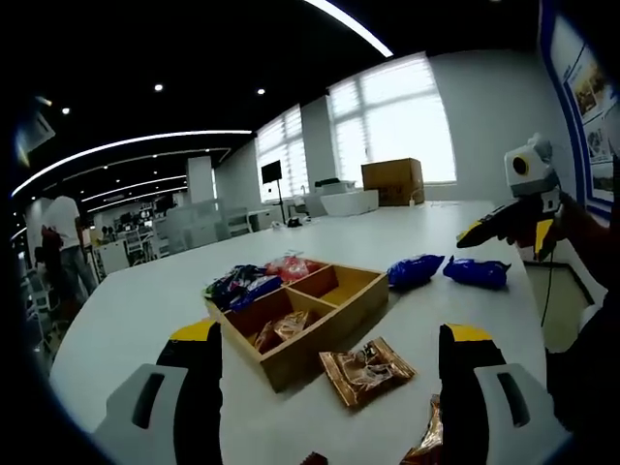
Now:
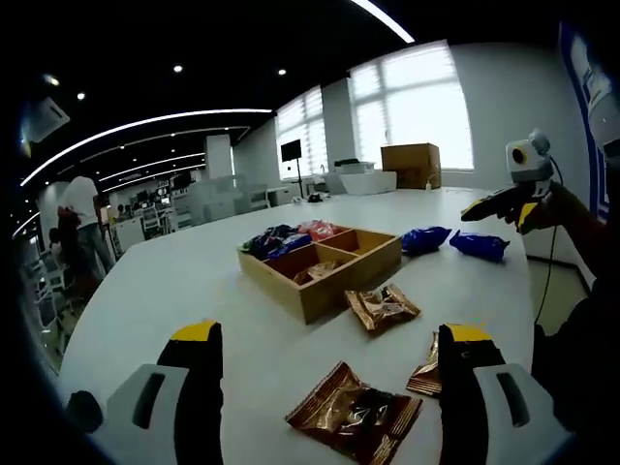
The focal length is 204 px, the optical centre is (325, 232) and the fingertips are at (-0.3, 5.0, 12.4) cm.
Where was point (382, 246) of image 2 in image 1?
[363, 291]
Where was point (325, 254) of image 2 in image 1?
[298, 300]
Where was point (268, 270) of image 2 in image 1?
[229, 326]
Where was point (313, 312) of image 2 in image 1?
[281, 381]
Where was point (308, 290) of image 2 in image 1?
[272, 358]
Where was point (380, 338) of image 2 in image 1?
[364, 411]
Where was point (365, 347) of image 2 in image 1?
[347, 423]
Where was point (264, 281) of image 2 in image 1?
[228, 336]
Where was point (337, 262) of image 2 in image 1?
[311, 312]
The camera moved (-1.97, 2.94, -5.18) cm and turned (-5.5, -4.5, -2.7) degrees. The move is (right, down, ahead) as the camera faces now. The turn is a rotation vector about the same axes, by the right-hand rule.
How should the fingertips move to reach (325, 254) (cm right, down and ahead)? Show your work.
Match in image 1: (298, 300)
Lens distortion: too large to triangulate
Depth: about 31.8 cm
Right of the camera = (x - centre x) * depth / focal length = (325 - 325) * 31.8 / 204 = 0.0 cm
Down from the camera = (y - centre y) * depth / focal length = (254 - 232) * 31.8 / 204 = 3.4 cm
From the fingertips = (right, down, depth) - fingertips = (0.0, 3.4, 31.8) - (-0.3, 5.0, 12.4) = (0.3, -1.6, 19.4) cm
Between the fingers? no
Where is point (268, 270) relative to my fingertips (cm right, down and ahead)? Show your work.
Match in image 1: (229, 326)
Lens distortion: too large to triangulate
Depth: about 25.0 cm
Right of the camera: about -7.3 cm
Down from the camera: about 4.8 cm
From the fingertips = (right, down, depth) - fingertips = (-7.3, 4.8, 25.0) - (-0.3, 5.0, 12.4) = (-7.0, -0.2, 12.6) cm
Between the fingers? no
